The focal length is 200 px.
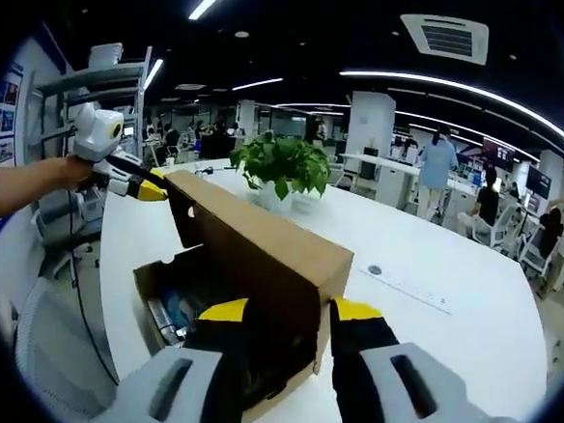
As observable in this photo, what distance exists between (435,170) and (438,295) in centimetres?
234.7

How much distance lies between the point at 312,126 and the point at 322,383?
6.048 meters

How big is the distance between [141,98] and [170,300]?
2170mm

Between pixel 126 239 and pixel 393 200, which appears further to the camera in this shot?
pixel 393 200

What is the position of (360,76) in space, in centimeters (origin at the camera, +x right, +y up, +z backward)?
(183.5, 321.4, -380.8)

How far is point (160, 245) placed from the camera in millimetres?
500

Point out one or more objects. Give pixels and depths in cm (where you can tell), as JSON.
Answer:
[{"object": "lid", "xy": [261, 245]}, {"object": "small round disc", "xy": [374, 270], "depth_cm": 47.7}, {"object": "potted green plant", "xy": [284, 165], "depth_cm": 65.8}, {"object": "box", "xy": [159, 273], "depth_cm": 31.3}, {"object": "grey chair", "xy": [47, 354]}]

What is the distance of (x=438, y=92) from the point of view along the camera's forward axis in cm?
297.5

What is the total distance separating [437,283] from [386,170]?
9.173ft

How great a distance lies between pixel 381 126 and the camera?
15.357 feet

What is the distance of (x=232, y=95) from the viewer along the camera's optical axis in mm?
5732

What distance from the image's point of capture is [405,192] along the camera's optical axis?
285.8cm

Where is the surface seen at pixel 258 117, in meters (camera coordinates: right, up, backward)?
(-0.762, 2.955, -5.904)

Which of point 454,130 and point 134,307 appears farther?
point 454,130

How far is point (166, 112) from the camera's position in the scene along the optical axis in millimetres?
5238

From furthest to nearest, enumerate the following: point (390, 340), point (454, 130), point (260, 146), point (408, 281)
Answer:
point (454, 130), point (260, 146), point (408, 281), point (390, 340)

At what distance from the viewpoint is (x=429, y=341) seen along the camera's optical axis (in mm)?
256

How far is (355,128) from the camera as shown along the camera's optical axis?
17.021 ft
